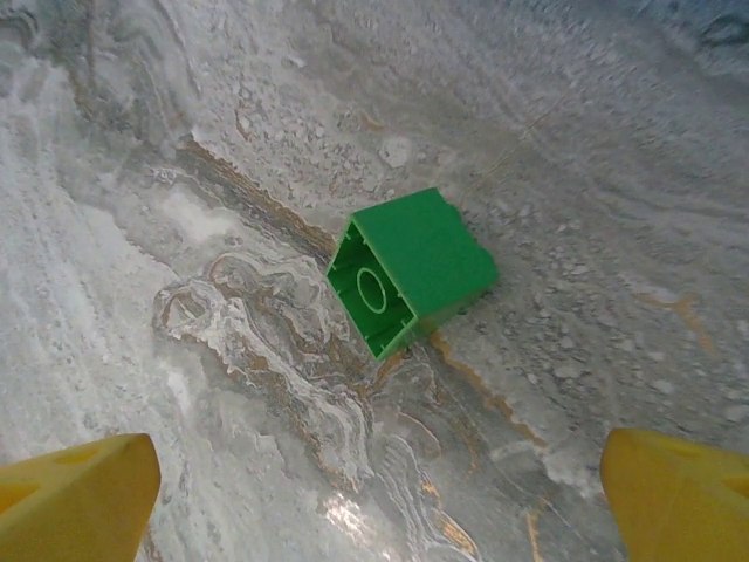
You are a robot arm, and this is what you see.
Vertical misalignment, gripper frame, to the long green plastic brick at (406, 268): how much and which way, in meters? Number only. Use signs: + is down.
-0.028
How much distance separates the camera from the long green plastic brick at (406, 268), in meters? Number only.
0.110
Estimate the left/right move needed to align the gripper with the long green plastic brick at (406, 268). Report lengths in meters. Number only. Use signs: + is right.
0.006
